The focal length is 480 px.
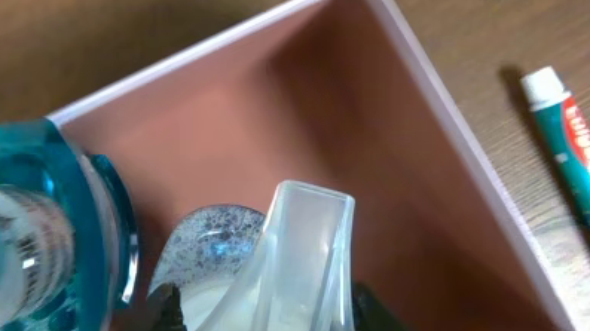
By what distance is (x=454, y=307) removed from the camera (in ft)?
0.973

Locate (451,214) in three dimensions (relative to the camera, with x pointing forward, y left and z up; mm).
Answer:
(258, -81, -25)

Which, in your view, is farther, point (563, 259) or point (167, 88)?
point (563, 259)

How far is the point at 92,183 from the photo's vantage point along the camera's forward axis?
0.151m

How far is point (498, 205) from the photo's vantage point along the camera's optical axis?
0.712 feet

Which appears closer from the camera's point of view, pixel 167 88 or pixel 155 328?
pixel 155 328

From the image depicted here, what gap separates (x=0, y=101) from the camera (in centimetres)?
25.9

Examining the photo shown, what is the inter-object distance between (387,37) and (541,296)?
135mm

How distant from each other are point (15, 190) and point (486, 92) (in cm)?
29.4

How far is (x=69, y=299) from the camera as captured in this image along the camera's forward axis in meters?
0.133

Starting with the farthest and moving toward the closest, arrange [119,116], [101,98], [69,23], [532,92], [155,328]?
[532,92] → [69,23] → [119,116] → [101,98] → [155,328]

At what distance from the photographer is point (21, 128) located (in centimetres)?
13.9

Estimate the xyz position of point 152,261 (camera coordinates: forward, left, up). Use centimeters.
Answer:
(26.8, 8.0, -5.4)

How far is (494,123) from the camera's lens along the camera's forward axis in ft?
1.061

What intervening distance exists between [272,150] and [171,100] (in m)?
0.068

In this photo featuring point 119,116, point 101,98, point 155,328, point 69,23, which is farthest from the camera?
point 69,23

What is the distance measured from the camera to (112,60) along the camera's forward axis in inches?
10.82

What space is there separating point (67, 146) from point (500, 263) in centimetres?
19.9

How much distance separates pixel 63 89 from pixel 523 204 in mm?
293

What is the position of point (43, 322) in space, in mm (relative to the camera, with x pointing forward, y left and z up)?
(131, 69, -43)

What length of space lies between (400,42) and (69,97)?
7.26 inches

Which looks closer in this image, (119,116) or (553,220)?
(119,116)

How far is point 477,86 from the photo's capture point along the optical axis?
0.324 metres
